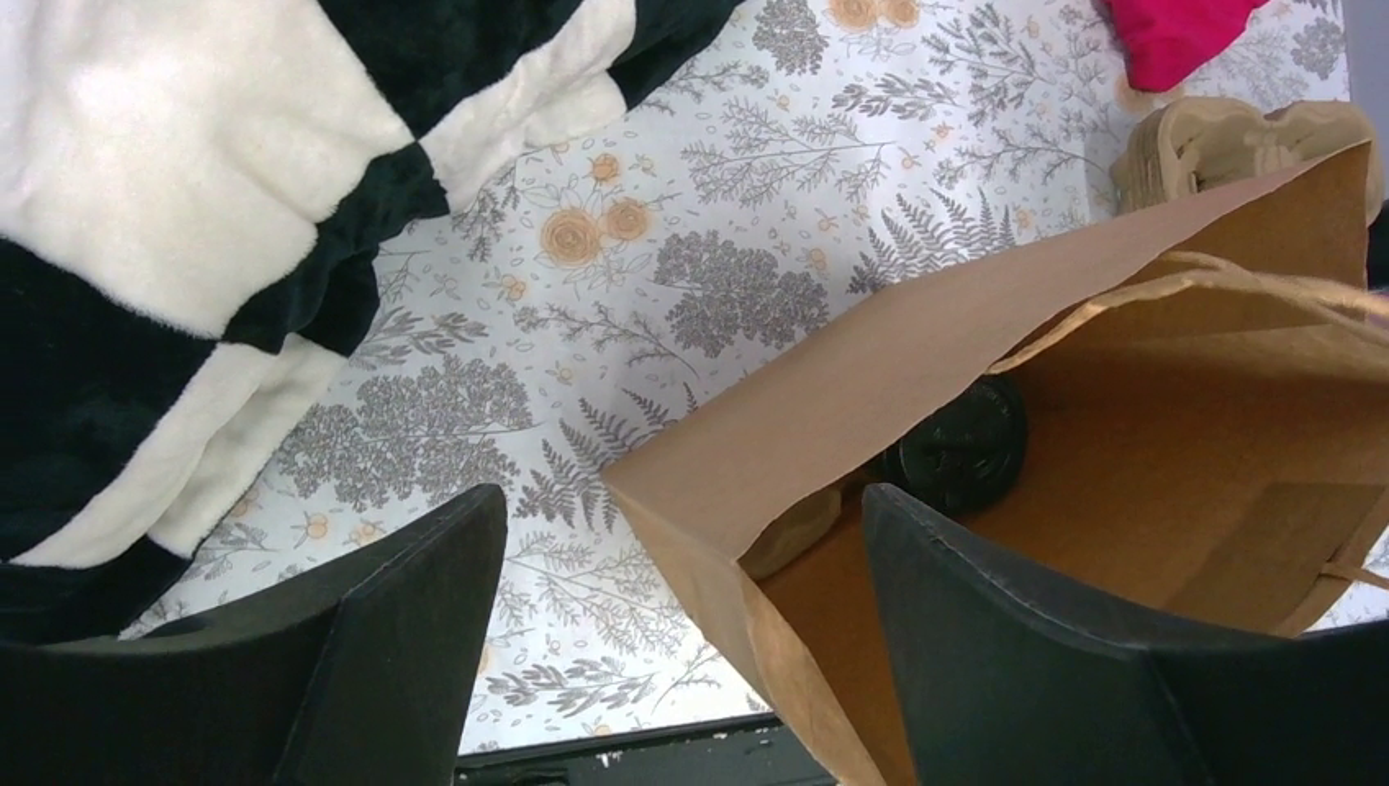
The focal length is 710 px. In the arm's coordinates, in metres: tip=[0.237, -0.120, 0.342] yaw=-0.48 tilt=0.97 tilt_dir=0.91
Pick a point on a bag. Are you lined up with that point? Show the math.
Bag: pixel (1173, 331)
Where the gripper would land if lowered vertically: (572, 463)
Gap right in the picture ~ 0.256 m
Gap up in the picture ~ 0.062 m
Picture right, in the arm's axes = (cos(yaw), sin(yaw)) = (cos(-0.48), sin(-0.48)) = (0.887, -0.462)
Picture up, in the arm's axes = (-sin(yaw), cos(yaw)) = (0.462, 0.887)
Move = gap right * picture right + gap up * picture up = 0.256 * (0.887, -0.462) + 0.062 * (0.462, 0.887) = (0.256, -0.063) m
Target = tip + move = (0.237, -0.120) + (0.256, -0.063) = (0.493, -0.183) m
Distance to move = sqrt(0.256**2 + (-0.063)**2) = 0.264 m
Lined up (within 0.02 m)? 0.264 >= 0.02, so no
